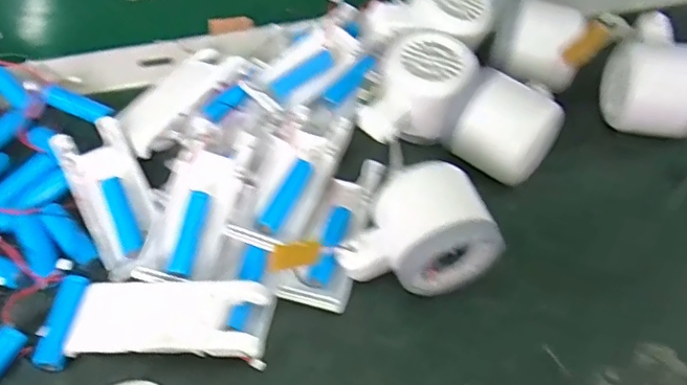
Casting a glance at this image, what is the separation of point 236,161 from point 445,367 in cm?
17.3

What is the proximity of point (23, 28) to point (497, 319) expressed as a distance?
0.609 m

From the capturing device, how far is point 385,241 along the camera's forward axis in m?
0.322

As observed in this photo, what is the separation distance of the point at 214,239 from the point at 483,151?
6.67 inches

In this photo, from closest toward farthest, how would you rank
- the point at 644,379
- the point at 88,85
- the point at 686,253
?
the point at 644,379, the point at 686,253, the point at 88,85

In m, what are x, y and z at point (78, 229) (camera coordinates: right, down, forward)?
(-0.158, 0.022, 0.351)

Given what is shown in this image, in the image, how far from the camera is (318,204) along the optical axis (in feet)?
1.184

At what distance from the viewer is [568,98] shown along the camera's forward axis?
418mm

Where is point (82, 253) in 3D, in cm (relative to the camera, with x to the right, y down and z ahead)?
(-15.1, 3.5, 34.2)

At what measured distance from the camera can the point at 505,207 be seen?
375mm

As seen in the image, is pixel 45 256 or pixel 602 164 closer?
pixel 45 256

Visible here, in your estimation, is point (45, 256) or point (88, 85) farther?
point (88, 85)

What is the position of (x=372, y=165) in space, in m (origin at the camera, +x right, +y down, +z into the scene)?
(0.018, -0.017, 0.379)

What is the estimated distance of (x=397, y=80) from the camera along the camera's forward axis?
14.72 inches

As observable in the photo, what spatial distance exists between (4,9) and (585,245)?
0.638m

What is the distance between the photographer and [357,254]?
0.325 meters

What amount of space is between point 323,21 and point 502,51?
13.1cm

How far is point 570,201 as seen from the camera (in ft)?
1.238

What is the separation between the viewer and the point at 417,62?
0.377m

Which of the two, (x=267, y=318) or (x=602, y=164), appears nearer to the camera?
(x=267, y=318)

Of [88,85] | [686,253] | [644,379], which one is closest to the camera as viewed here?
[644,379]

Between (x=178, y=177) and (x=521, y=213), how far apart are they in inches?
8.38

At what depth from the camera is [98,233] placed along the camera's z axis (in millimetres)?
347
